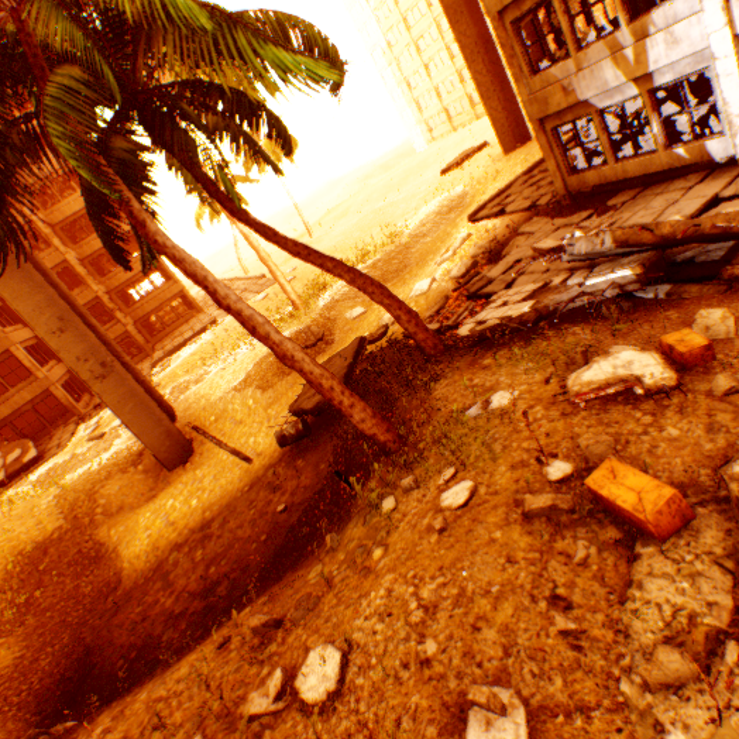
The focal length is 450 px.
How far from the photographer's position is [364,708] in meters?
3.80

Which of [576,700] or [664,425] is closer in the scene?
[576,700]

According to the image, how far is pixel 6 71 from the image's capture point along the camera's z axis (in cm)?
765

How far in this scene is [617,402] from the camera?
5709 mm

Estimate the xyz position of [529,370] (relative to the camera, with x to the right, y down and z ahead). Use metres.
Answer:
(2.49, 0.00, 7.18)

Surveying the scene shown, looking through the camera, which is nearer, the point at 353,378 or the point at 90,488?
the point at 353,378

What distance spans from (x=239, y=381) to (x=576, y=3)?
2316 inches

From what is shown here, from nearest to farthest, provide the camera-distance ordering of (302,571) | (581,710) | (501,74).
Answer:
(581,710), (302,571), (501,74)

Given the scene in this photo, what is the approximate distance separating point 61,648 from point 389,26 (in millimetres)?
72191

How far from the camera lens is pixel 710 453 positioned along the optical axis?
15.0 ft

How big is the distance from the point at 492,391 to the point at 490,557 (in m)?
3.29

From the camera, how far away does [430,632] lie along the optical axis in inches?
162

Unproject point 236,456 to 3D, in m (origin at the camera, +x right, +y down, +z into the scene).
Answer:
(-4.28, 2.75, 14.32)

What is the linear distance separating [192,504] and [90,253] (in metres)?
29.0

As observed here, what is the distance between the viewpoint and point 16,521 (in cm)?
1616

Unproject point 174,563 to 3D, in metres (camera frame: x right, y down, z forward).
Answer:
(-5.13, 5.06, 11.76)

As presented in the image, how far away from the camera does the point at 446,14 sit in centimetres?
2311

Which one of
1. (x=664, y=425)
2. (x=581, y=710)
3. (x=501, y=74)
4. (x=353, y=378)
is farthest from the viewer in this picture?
(x=501, y=74)

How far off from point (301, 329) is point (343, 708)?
649 inches

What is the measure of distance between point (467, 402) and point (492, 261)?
30.3 ft

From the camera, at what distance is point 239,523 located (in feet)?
37.4

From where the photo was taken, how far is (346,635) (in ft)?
14.1

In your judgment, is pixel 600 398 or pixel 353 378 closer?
pixel 600 398
